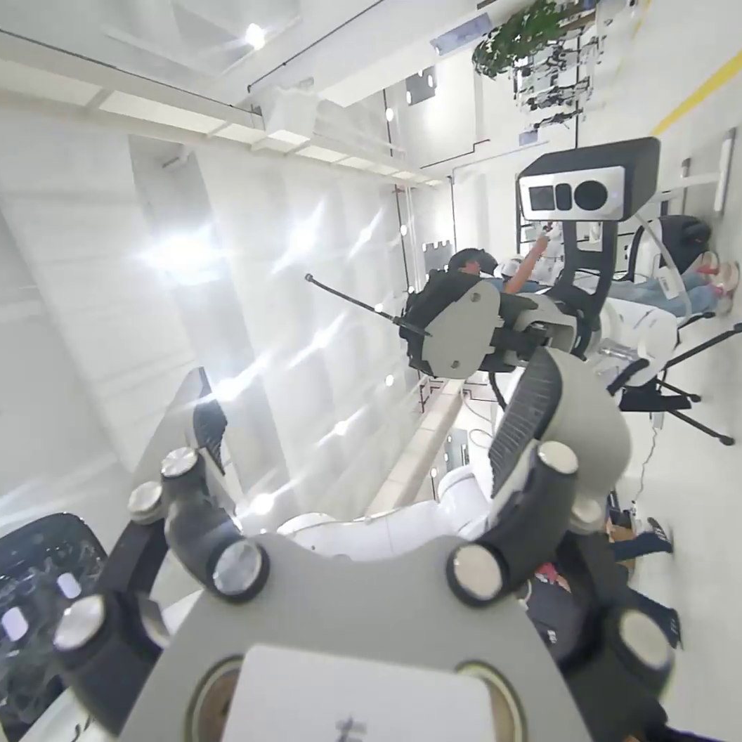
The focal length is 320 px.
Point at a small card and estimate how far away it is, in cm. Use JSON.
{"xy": [291, 694], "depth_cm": 4.3}
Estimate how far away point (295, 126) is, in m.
4.546
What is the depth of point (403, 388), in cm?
684.5
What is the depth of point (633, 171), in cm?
15.1
